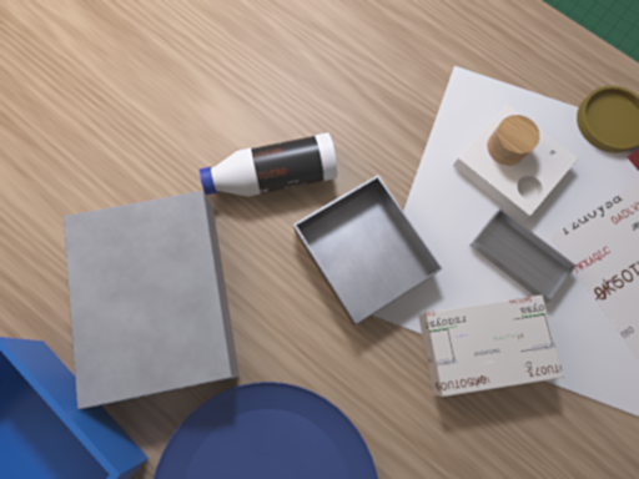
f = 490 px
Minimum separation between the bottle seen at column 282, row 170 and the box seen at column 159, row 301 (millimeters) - 6 millimetres
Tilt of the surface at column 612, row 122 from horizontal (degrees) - 0°
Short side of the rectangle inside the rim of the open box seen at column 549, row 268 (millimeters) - 47 millimetres
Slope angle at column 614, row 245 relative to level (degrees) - 0°
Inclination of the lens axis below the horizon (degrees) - 75°
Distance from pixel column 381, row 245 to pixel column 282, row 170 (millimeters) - 137 millimetres
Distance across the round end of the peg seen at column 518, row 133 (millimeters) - 46 millimetres
